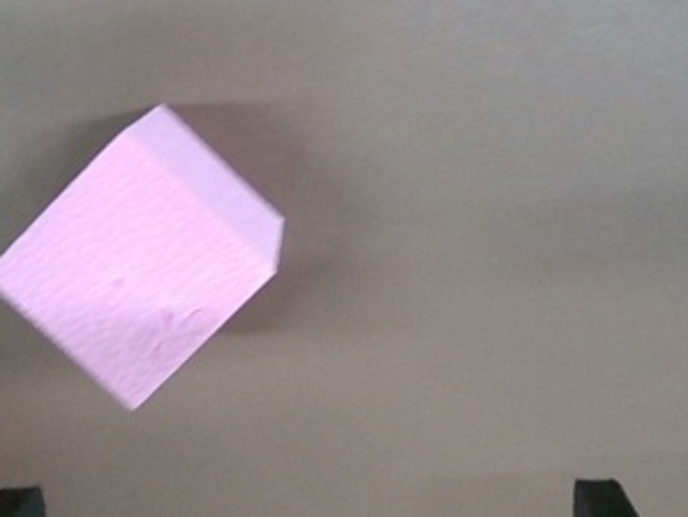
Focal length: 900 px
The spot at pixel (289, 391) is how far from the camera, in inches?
13.3 in
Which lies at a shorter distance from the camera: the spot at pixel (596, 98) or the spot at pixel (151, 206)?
The spot at pixel (151, 206)
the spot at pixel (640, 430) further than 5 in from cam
Yes
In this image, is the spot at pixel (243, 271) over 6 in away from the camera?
Yes
